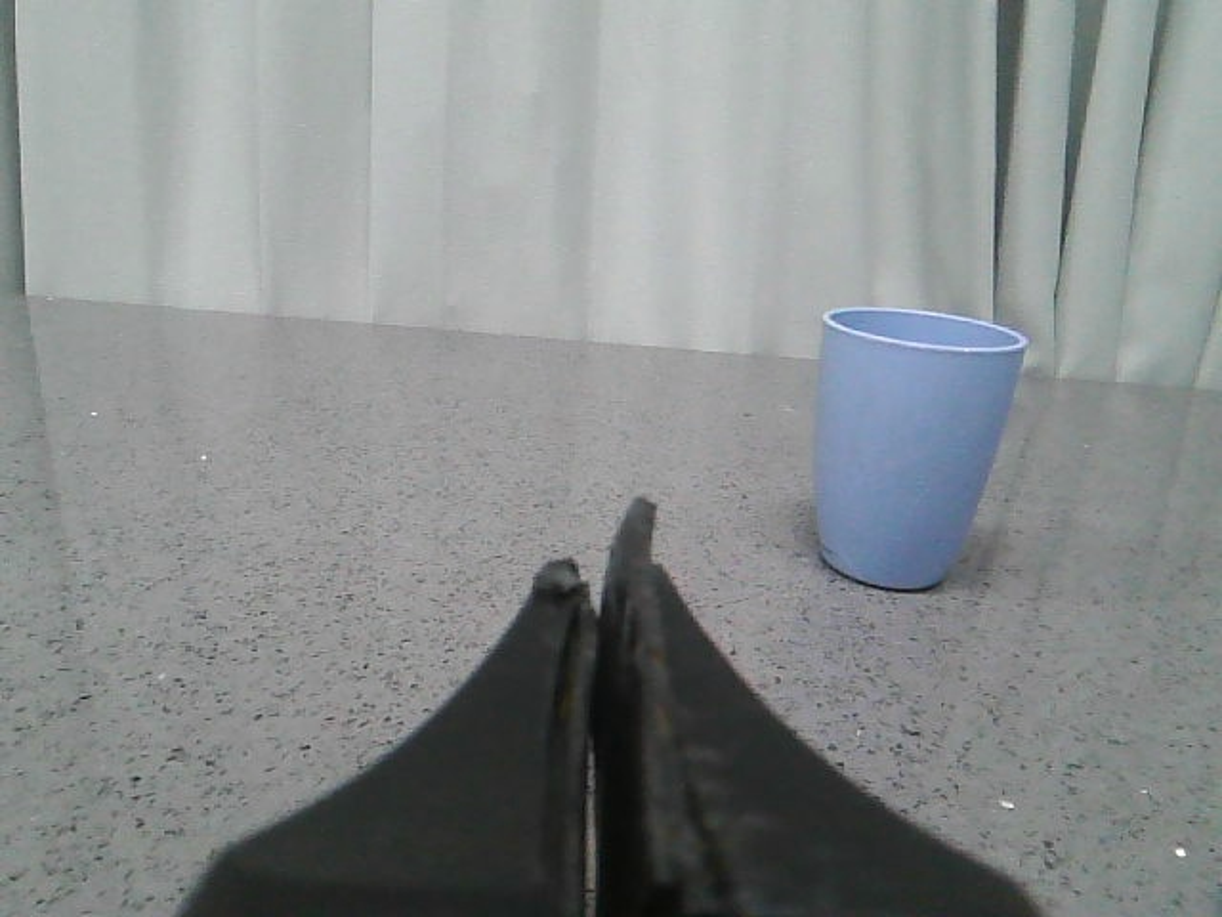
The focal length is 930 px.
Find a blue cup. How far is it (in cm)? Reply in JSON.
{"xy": [913, 446], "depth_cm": 35.6}
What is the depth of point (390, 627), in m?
0.330
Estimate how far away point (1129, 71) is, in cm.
72.4
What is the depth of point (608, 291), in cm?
78.7
